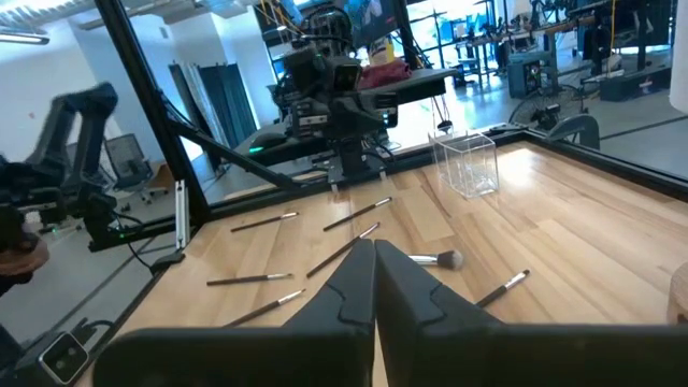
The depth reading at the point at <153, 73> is 0.703 m.
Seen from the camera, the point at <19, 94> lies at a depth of 4.191 m.
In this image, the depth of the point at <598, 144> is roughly 0.652 m.
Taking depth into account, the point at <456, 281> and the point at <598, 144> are 0.485 m apart.
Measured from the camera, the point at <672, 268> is 0.326 m away.
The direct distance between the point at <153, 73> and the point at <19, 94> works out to 5.036 m.
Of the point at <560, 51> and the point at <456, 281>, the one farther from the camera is the point at <560, 51>.
